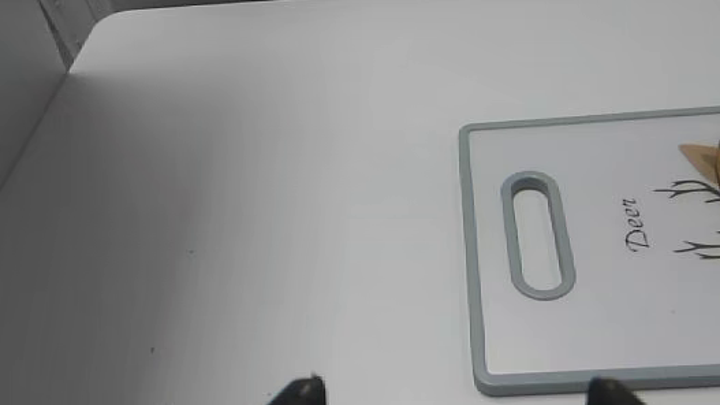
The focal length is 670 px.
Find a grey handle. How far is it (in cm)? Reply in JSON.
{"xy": [529, 181], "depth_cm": 47.6}
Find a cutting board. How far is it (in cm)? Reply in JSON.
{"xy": [651, 278], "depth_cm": 41.4}
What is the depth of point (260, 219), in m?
0.477
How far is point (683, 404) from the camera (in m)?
0.366
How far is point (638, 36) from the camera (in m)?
0.586
